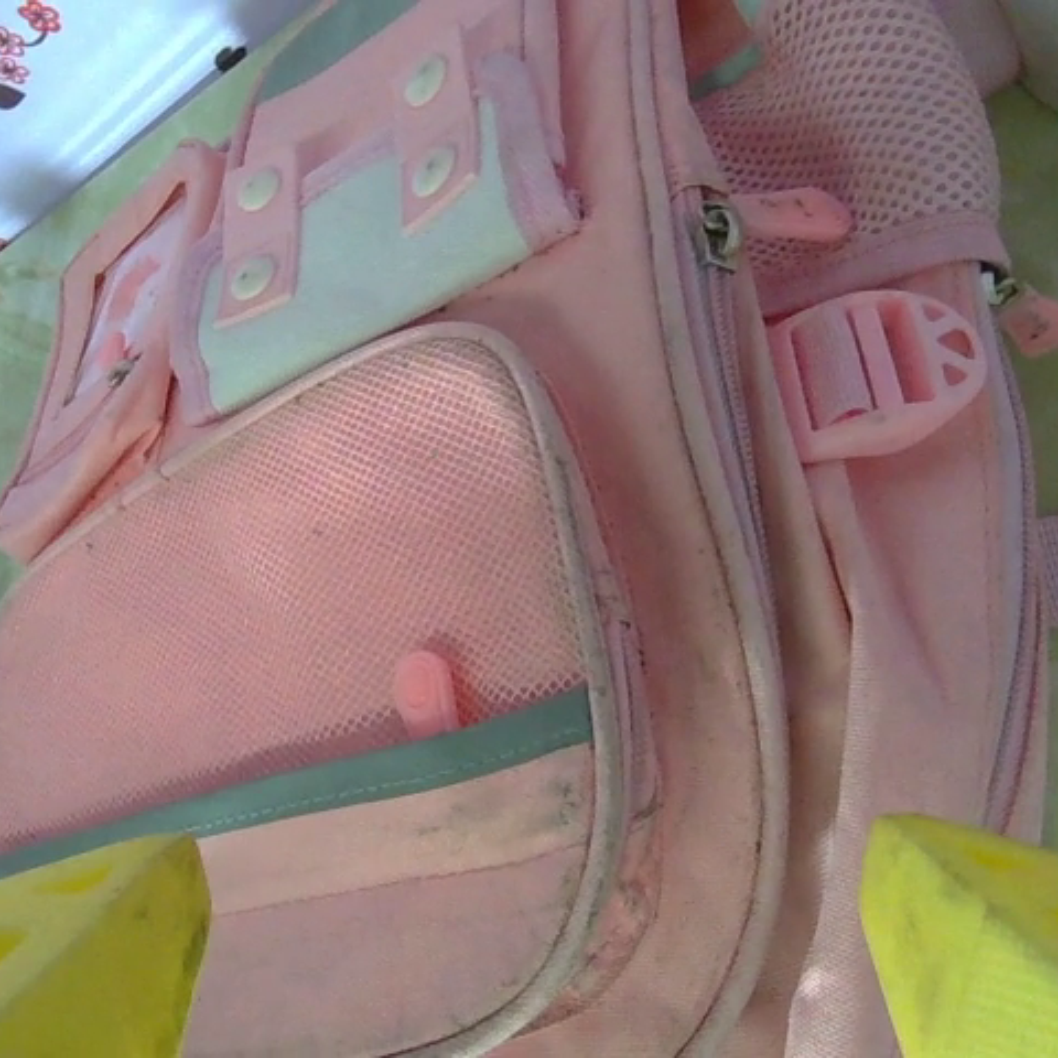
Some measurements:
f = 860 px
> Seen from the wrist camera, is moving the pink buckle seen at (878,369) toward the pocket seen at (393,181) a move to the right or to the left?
left
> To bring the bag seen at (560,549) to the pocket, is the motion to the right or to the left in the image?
left
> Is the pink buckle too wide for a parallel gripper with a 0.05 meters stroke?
no
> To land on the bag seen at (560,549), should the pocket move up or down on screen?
down
